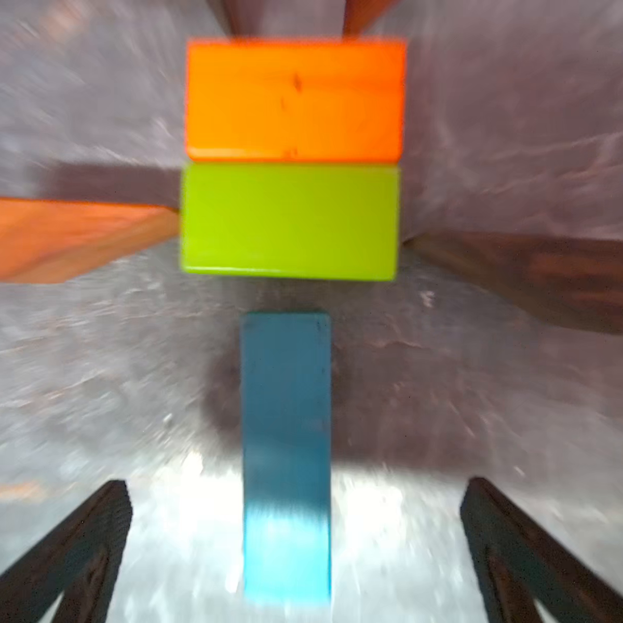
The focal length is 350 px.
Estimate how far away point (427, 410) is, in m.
0.13
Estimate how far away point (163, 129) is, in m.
0.13
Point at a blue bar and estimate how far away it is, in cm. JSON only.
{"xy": [287, 431], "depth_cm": 11.5}
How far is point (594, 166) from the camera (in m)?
0.12
